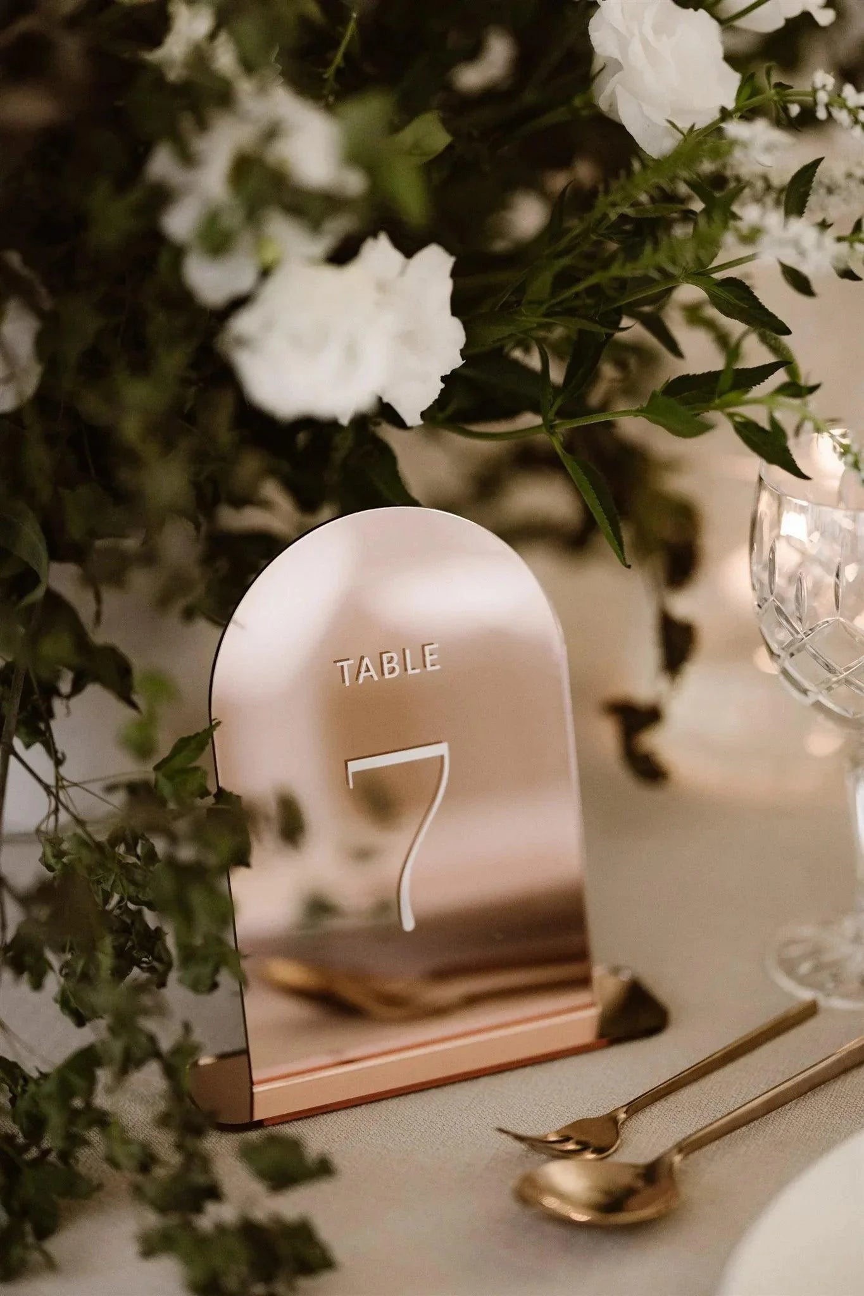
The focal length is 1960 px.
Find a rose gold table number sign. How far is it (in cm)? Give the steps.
Pixel: (402, 819)
Endpoints: (397, 508), (407, 1089)
Size in pixels = √((407 − 397)² + (1089 − 508)²) = 581 px
Actual size ≈ 18.3 cm
Depth = focal length × actual size / size in pixels = 1960 × 18.3 / 581 = 61.7 cm
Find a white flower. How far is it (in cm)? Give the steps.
Pixel: (349, 336)
Endpoints: (232, 362), (450, 312)
Size in pixels = √((450 − 232)² + (362 − 312)²) = 224 px
Actual size ≈ 6.0 cm
Depth = focal length × actual size / size in pixels = 1960 × 6.0 / 224 = 52.5 cm
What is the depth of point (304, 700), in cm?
60.1
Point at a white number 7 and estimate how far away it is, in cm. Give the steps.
Pixel: (425, 819)
Endpoints: (406, 747), (411, 931)
Size in pixels = √((411 − 406)² + (931 − 747)²) = 184 px
Actual size ≈ 5.8 cm
Depth = focal length × actual size / size in pixels = 1960 × 5.8 / 184 = 61.8 cm
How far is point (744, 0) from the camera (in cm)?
61.5
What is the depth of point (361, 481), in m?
0.646
